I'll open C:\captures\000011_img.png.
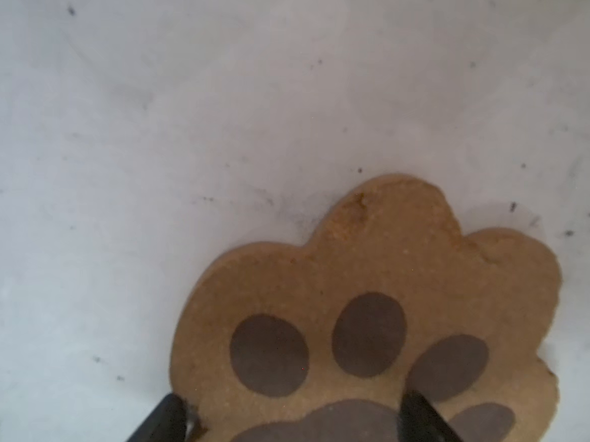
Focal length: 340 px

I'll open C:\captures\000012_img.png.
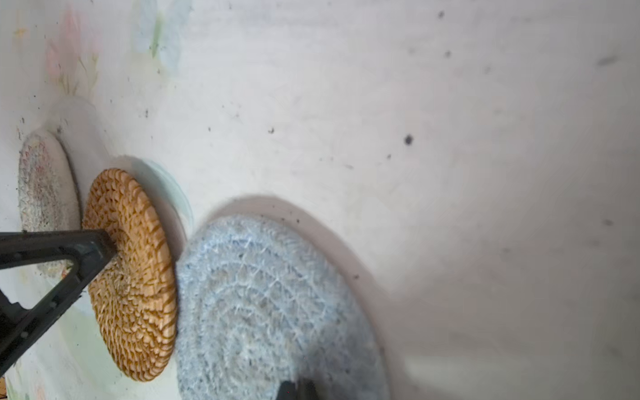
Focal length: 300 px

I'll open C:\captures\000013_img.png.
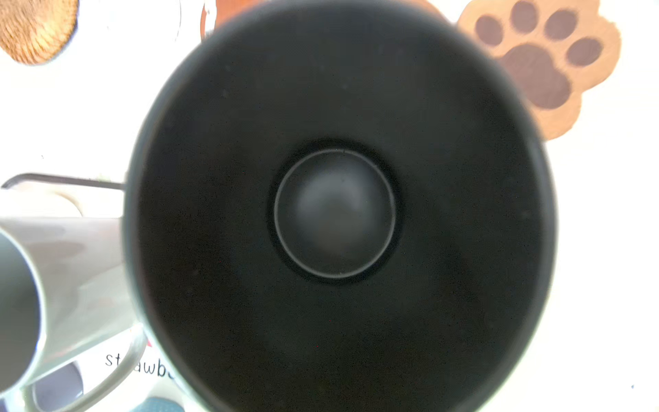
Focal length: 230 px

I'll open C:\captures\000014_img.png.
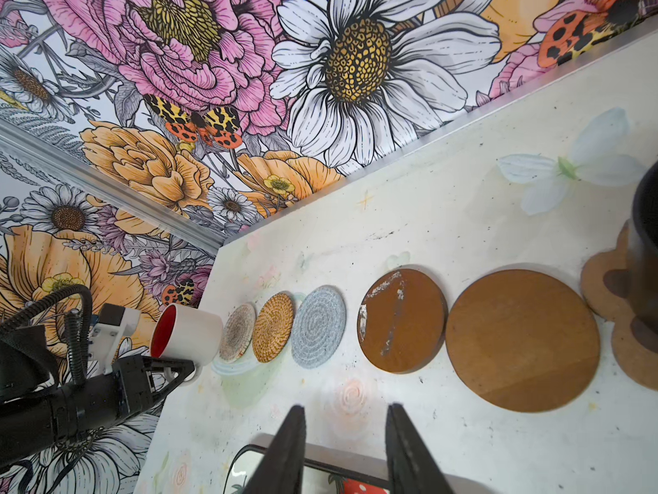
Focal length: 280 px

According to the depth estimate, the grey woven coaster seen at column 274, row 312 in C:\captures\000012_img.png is four inches from the camera.
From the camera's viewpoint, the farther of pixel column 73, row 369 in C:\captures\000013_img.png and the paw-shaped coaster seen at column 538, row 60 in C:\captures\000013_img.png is pixel column 73, row 369 in C:\captures\000013_img.png.
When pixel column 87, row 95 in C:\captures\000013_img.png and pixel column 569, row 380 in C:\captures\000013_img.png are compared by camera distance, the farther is pixel column 87, row 95 in C:\captures\000013_img.png.
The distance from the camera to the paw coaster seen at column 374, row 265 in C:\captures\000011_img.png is three inches.
